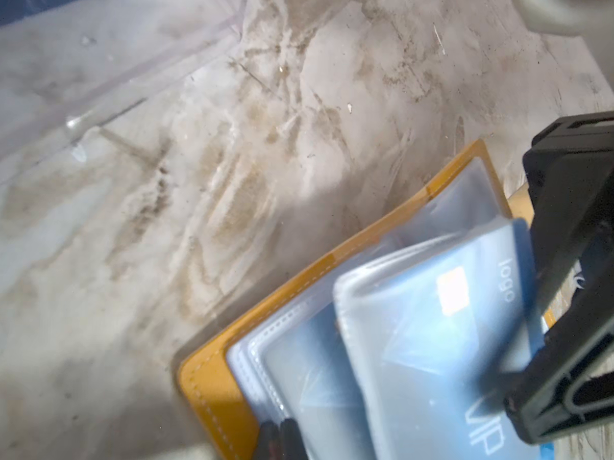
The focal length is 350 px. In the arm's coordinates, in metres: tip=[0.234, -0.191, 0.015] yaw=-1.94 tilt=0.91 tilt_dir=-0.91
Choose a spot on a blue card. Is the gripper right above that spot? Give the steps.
Blue card: pixel (457, 349)
Where the gripper would land: (259, 441)
Offset right in the image ≈ 0.036 m
Offset up in the image ≈ 0.024 m
Image right, in the arm's axes = (cos(yaw), sin(yaw)) = (cos(-1.94), sin(-1.94)) = (-0.361, -0.933)
Image up, in the arm's axes = (-sin(yaw), cos(yaw)) = (0.933, -0.361)
Move = offset right × image right + offset up × image up = 0.036 × (-0.361, -0.933) + 0.024 × (0.933, -0.361) = (0.009, -0.042) m
New position = tip + move = (0.234, -0.191) + (0.009, -0.042) = (0.243, -0.233) m
Distance to move = √(0.009² + (-0.042)²) = 0.043 m
Lined up (within 0.02 m)? 0.043 ≥ 0.02, so no
